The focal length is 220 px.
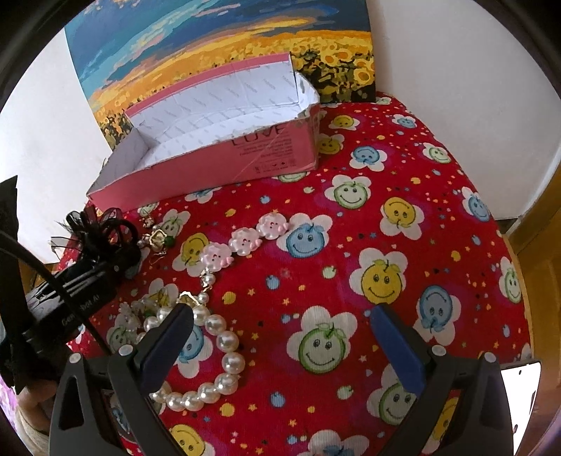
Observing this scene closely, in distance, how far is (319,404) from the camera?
0.292 feet

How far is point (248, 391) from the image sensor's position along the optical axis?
0.099 m

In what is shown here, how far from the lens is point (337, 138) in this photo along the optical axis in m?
0.203

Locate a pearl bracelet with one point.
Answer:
(233, 363)

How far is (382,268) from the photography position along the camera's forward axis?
0.124 m

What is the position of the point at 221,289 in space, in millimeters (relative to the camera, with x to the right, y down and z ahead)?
(-40, 31, 138)

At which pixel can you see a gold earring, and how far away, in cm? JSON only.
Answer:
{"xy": [160, 239], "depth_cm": 17.1}

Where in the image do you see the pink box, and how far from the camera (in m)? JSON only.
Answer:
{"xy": [217, 165], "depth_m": 0.167}

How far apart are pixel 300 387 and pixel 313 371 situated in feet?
0.038

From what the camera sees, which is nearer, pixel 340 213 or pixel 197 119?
pixel 340 213

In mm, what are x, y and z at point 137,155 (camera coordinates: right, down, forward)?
(-238, -145, 277)

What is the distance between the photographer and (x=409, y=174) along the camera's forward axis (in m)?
0.159

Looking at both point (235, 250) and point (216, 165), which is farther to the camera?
point (216, 165)

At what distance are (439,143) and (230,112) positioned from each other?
0.287 meters

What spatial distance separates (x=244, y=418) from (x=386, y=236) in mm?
145

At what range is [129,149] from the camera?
257mm

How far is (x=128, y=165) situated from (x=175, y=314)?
0.296 meters

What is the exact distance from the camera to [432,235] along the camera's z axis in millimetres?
126

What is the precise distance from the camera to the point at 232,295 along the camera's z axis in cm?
13.5

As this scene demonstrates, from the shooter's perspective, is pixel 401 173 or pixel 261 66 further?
pixel 261 66
